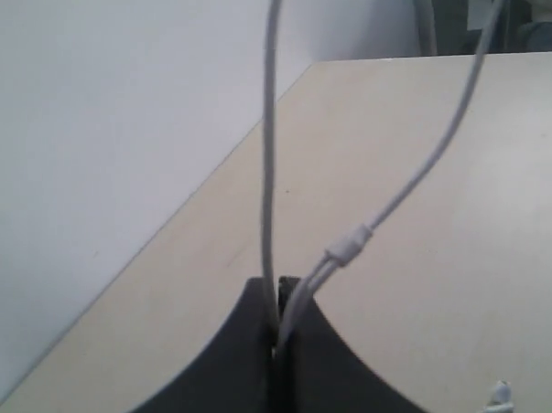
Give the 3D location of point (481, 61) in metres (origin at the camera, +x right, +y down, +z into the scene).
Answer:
(0.305, -0.216, 0.668)

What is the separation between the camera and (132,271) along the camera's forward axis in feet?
1.79

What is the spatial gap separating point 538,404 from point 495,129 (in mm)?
338

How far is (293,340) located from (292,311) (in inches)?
0.42

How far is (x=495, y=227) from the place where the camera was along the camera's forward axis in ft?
1.45

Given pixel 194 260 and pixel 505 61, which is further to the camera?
pixel 505 61

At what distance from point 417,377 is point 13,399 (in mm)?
387

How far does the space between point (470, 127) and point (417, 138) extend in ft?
0.21

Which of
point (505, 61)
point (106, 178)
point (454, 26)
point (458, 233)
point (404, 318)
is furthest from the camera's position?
point (454, 26)

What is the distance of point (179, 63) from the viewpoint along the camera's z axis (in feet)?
1.86

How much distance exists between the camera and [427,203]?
1.610ft

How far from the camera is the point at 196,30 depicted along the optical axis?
1.902ft

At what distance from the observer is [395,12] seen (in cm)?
112.3

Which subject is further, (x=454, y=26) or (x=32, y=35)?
(x=454, y=26)

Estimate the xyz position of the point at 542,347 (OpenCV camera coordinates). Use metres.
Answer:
(0.200, 0.106, 0.347)

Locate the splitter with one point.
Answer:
[350, 242]

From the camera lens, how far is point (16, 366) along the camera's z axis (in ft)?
1.53

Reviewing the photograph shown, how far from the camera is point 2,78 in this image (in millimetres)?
402
